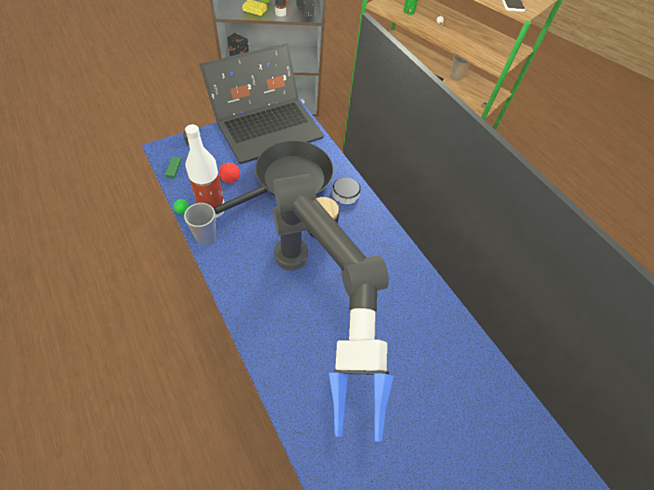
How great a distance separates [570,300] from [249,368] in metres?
0.849

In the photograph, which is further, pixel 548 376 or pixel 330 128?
pixel 330 128

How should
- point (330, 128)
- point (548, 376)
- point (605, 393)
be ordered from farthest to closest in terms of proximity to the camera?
point (330, 128) → point (548, 376) → point (605, 393)

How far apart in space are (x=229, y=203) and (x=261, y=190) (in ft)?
0.360

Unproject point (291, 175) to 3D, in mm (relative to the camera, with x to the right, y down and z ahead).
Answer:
(-112, -220, 1335)

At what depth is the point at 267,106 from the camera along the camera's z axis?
4.877 ft

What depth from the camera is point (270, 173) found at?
1.333 metres

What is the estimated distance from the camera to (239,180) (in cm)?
131.5

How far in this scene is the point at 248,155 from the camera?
4.455 ft

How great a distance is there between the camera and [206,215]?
1153 millimetres

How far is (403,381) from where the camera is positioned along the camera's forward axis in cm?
100.5

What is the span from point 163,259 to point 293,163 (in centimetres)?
112.2

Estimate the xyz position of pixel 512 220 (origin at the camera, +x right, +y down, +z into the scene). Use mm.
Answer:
(522, -68, 1195)

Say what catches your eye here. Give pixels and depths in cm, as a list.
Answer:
- pan (284, 166): 135.4 cm
- can (346, 190): 127.4 cm
- ball (181, 206): 119.6 cm
- laptop (257, 101): 146.4 cm

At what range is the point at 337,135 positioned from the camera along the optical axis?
2736 millimetres

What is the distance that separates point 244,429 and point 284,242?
1.040 m

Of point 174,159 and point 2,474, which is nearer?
point 174,159

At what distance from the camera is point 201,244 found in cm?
117.2
